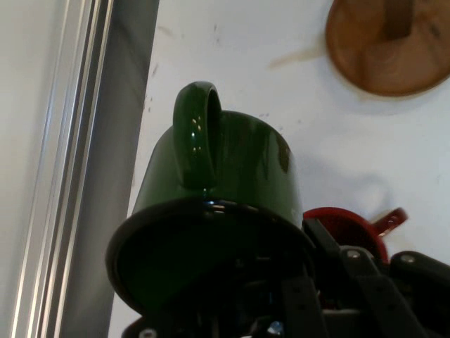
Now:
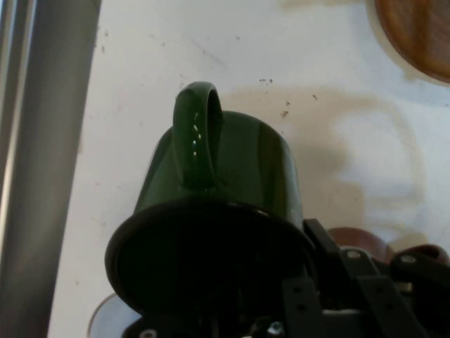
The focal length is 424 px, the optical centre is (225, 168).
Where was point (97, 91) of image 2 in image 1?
[145, 139]
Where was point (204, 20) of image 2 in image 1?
[218, 81]
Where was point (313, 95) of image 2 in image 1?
[298, 120]
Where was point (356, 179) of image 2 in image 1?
[336, 175]
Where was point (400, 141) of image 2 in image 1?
[362, 143]
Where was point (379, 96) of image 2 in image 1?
[343, 115]
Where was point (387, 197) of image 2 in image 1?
[360, 185]
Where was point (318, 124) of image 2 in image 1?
[304, 139]
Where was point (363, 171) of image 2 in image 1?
[340, 168]
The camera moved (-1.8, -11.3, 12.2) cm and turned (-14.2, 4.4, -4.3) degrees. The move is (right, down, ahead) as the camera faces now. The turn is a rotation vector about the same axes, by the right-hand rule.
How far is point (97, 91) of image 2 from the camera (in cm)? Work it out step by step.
Match in image 1: (145, 139)
Lens distortion: small
Without the rotation = (145, 139) rotated by (14.2, -4.4, 4.3) degrees = (112, 20)
Shift in y = 20 - 91 = -71 px
Pixels from centre = 20 - 168 = -148 px
Depth = (focal length * move down - pixels from centre * move ahead) / shift = (424 * (-11.3) - (-148) * 12.2) / (-71) = (-4791.2 - (-1805.6)) / (-71) = -2985.6 / (-71) = 42.1 cm
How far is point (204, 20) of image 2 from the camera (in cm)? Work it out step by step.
Match in image 1: (218, 81)
Lens distortion: small
Without the rotation = (218, 81) rotated by (14.2, -4.4, 4.3) degrees = (194, -39)
Shift in y = -39 - 20 = -59 px
Pixels from centre = -39 - 168 = -207 px
Depth = (focal length * move down - pixels from centre * move ahead) / shift = (424 * (-11.3) - (-207) * 12.2) / (-59) = (-4791.2 - (-2525.4)) / (-59) = -2265.8 / (-59) = 38.4 cm
